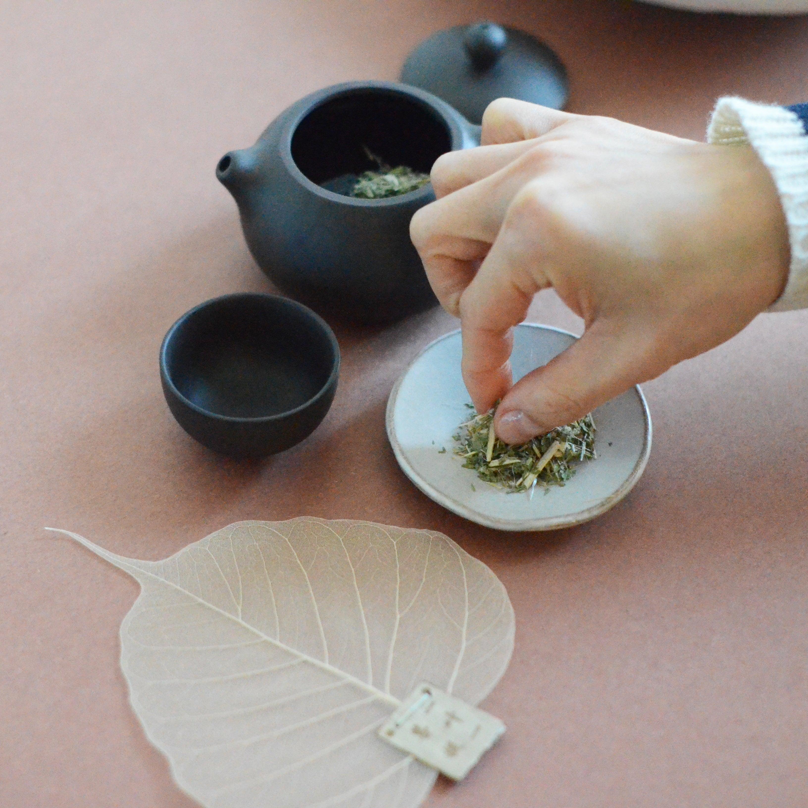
Operator: Is the white ceramic dish's width bigger than 20 centimetres? Yes or no?
Robot: no
Operator: How wide is the black ceramic teapot, for grasping purposes? No need to be exact. Say it as you would aloud.
Robot: nine centimetres
Operator: How long is the teapot lid at its longest point? No need to be exact. Say it as you would aloud.
Robot: eight centimetres
Operator: Compared to 3 centimetres, is the small black bowl wider? Yes or no?
Robot: yes
Operator: length the pile of dried tea leaves located at 525,457 please
No need to be exact. Say it as you would aloud.
Robot: five centimetres
Operator: Looking at this picture, how long is the paper tag? No need to be exact. Say it as you would aloud.
Robot: three centimetres
Operator: Tell me how far into the scene the small black bowl sits, measured from the camera. No need to be exact. Say it as you would aloud.
Robot: fifty centimetres
